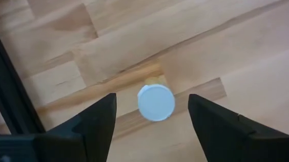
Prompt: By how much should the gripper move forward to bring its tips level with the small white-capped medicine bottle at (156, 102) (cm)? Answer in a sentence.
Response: Depth-wise, along the approach, the small white-capped medicine bottle at (156, 102) lies in front of the fingers by 0.7 centimeters.

